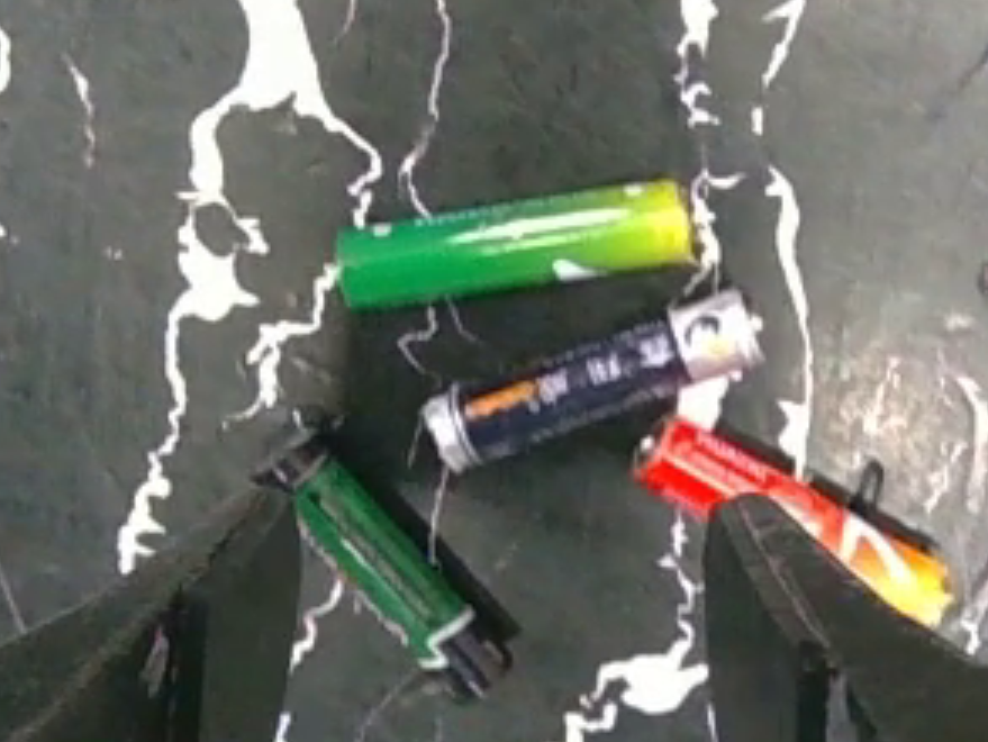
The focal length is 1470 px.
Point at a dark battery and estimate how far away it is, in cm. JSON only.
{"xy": [679, 349], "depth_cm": 17.9}
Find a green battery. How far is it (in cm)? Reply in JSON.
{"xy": [612, 231], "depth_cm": 17.5}
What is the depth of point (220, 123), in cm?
18.2
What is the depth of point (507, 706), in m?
0.205
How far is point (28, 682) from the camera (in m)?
0.093
